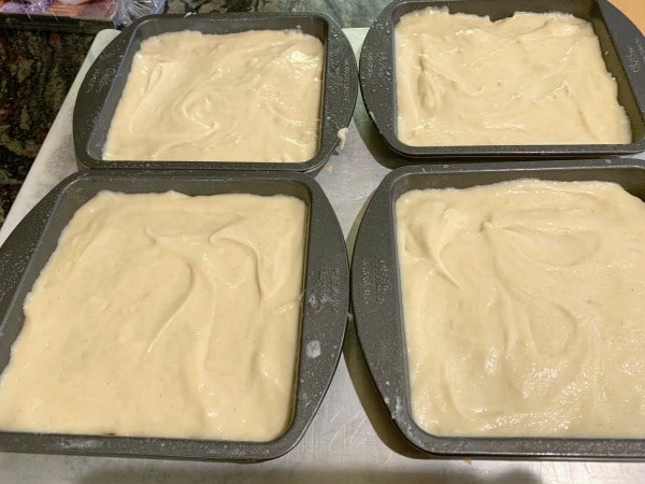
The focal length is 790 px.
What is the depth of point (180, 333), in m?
0.628
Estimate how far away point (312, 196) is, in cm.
67.3
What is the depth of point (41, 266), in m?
0.666
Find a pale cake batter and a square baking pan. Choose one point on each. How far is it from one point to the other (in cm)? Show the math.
Pale cake batter: at (504, 82), depth ≈ 76.5 cm
Square baking pan: at (146, 27), depth ≈ 81.4 cm
Gap across the image ≈ 36.2 cm
Depth gap = 81.4 - 76.5 = 4.9 cm
Straight-line distance = √(gap across the image² + depth gap²) = √(36.2² + 4.9²) = 36.5 cm
